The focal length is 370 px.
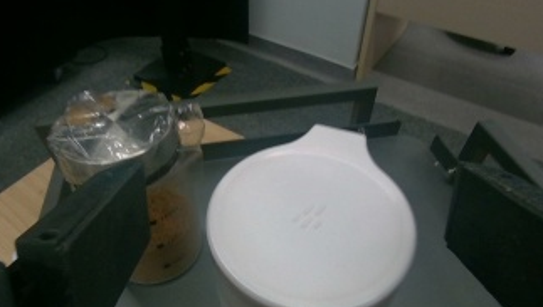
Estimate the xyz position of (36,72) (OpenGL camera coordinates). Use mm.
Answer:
(-997, 342, -1522)

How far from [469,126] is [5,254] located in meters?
1.58

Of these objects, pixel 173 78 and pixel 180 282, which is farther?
pixel 173 78

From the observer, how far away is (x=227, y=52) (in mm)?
1913

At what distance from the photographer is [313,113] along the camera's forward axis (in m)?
1.58

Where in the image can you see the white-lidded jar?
(311, 222)

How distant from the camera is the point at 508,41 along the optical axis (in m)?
1.26

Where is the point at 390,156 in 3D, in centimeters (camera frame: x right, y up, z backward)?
(10.9, -0.3, -33.7)

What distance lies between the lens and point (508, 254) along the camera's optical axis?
7.7 cm

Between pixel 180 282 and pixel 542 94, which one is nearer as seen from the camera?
pixel 180 282

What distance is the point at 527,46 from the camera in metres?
1.25

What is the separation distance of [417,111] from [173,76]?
1098 millimetres

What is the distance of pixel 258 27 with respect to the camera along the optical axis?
5.892ft

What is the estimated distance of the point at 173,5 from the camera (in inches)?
57.65

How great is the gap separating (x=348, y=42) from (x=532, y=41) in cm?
65.3

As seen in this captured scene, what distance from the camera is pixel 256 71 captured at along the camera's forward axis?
1.79 meters

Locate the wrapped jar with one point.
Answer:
[118,150]

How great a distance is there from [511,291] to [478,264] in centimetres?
1.0

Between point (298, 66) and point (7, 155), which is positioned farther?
point (298, 66)
